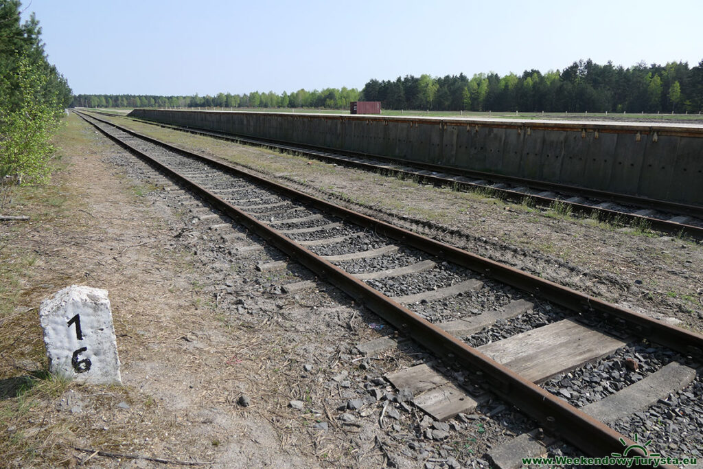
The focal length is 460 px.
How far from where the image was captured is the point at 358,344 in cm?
423

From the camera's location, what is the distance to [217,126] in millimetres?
42250

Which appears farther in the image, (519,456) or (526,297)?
(526,297)

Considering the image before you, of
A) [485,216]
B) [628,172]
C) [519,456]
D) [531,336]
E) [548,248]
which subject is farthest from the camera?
[628,172]

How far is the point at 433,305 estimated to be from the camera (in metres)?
5.01

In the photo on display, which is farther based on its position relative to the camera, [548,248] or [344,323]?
[548,248]

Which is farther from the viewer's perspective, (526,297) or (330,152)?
(330,152)

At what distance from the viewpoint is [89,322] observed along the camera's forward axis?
10.7 ft

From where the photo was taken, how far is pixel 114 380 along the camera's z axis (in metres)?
3.42

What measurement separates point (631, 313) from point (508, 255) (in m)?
2.46

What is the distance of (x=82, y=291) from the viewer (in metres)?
3.28

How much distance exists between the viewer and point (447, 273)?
234 inches

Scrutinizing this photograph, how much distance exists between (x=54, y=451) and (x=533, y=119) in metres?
51.9

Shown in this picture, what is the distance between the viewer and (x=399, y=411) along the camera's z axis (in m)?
3.32

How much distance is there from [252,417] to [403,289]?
2614 mm

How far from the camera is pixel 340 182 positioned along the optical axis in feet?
43.1

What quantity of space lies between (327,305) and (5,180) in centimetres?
941

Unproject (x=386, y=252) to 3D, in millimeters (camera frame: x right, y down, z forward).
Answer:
(517, 261, 6777)

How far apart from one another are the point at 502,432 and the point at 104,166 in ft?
56.4

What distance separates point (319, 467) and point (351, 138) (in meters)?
20.4

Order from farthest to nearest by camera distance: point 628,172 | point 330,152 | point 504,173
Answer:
point 330,152, point 504,173, point 628,172

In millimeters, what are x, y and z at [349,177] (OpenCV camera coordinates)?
(-74, -1745, 14203)

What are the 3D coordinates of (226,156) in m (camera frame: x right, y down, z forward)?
(-5.31, -3.34, 19.78)
